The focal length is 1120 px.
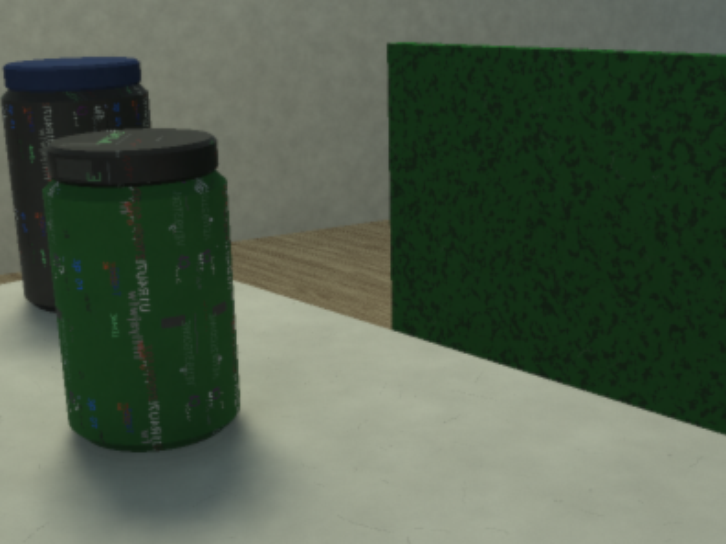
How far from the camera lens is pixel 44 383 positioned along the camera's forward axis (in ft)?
1.89

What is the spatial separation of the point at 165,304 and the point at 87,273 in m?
0.04

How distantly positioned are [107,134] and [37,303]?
0.759ft

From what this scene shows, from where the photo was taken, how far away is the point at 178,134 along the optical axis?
1.629 ft

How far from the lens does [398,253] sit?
1022mm

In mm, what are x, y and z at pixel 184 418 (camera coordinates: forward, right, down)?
(483, -78, 64)

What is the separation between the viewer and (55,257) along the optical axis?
0.48 metres

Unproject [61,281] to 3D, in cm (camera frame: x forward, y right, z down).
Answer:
(47.6, -12.8, 0.4)

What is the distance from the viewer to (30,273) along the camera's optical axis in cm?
69.8

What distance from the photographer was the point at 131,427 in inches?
18.84

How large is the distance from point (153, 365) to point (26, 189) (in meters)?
0.25

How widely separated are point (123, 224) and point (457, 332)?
1.840ft

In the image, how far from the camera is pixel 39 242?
0.69 metres

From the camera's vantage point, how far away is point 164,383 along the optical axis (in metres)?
0.47

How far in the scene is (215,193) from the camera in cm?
47.8

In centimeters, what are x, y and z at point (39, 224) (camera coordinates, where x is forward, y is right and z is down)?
(68.2, -19.7, -2.9)

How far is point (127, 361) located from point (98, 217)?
2.47 inches
